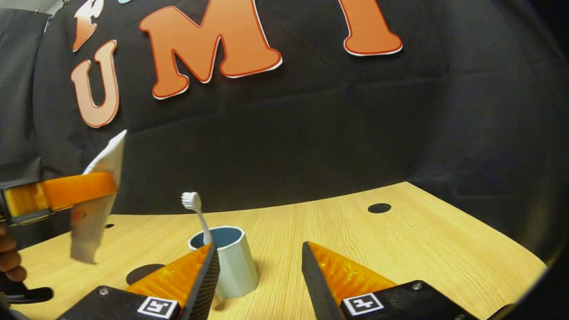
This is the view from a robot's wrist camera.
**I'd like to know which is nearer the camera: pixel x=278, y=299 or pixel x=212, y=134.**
pixel x=278, y=299

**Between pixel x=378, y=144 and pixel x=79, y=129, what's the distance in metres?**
1.035

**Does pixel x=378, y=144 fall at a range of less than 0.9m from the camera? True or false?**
true

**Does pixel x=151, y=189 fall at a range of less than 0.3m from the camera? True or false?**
false

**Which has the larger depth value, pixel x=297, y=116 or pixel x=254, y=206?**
pixel x=254, y=206

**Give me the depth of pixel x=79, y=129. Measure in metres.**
0.565

